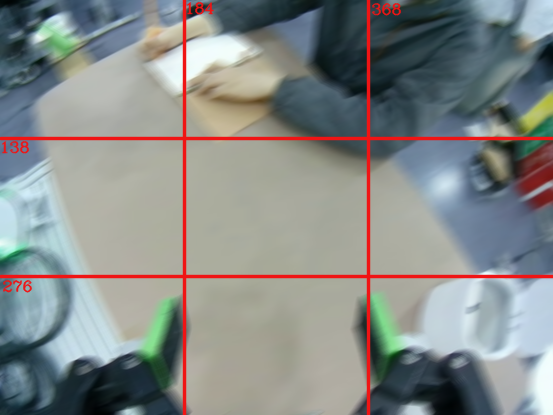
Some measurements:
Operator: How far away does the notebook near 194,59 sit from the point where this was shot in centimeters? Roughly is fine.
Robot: 62 cm
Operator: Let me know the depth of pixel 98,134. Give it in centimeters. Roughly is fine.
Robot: 54 cm
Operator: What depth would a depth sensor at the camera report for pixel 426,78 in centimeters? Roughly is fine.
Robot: 50 cm
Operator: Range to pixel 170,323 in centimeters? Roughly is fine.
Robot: 12 cm
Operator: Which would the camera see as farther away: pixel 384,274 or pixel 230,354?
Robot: Pixel 384,274
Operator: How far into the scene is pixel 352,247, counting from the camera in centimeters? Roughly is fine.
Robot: 52 cm
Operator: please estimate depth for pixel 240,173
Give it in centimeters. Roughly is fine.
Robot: 54 cm
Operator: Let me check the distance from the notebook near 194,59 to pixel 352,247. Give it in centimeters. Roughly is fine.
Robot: 51 cm
